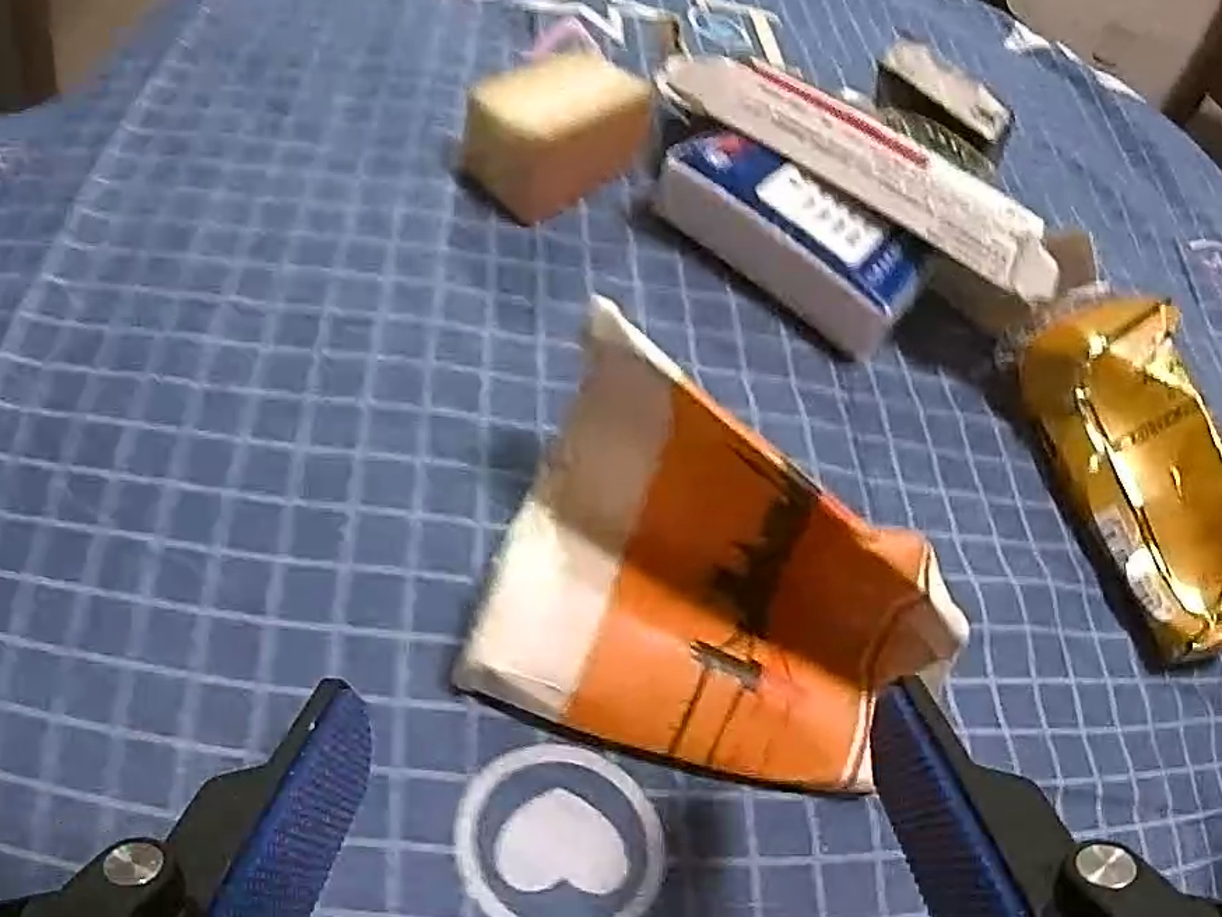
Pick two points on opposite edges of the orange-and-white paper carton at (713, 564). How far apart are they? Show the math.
True size ≈ 8.6 cm
Edge pixels: (527, 493), (954, 657)
Size in pixels = √((954 − 527)² + (657 − 493)²) = 457 px
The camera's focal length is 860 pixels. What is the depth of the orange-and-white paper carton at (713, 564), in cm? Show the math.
Depth = focal length × true size / size in pixels = 860 × 8.6 / 457 = 16.2 cm
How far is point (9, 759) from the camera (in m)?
0.11
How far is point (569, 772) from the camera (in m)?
0.14
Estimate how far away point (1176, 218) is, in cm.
34.9
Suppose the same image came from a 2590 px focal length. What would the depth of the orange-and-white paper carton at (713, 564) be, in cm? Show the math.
Depth = focal length × true size / size in pixels = 2590 × 8.6 / 457 = 48.7 cm
